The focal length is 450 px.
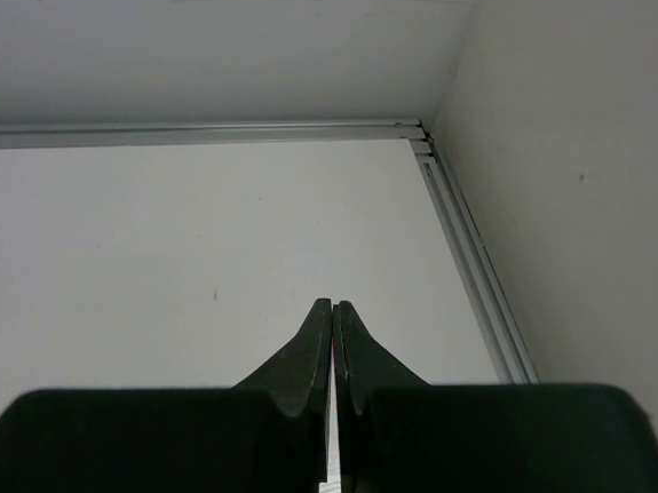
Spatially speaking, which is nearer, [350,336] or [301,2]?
[350,336]

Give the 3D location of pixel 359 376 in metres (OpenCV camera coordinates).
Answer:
(0.006, 0.024, 0.083)

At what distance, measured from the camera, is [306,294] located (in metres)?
0.47

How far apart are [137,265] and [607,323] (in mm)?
456

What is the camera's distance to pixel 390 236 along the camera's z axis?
20.84 inches

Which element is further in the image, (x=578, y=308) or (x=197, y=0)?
(x=197, y=0)

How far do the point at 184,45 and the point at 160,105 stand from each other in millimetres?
94

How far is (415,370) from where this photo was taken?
443mm

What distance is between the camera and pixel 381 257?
51.1cm

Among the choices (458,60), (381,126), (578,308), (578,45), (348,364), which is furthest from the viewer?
(381,126)

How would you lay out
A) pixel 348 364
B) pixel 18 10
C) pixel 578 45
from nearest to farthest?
pixel 348 364, pixel 578 45, pixel 18 10

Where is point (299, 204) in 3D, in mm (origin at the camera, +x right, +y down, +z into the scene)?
(-35, -50, 537)

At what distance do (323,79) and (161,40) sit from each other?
203 millimetres

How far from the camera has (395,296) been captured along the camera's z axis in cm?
48.6

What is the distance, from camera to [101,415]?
3.3 cm

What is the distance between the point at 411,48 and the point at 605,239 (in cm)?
34.9

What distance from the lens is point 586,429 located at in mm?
31

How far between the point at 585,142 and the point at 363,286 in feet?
0.84

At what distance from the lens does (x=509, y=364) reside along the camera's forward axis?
468 mm

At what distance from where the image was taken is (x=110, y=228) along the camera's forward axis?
0.49 m

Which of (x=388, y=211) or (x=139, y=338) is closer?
(x=139, y=338)

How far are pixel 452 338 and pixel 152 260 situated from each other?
0.32m

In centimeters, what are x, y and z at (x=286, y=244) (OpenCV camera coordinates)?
(-4.7, -0.3, 50.4)
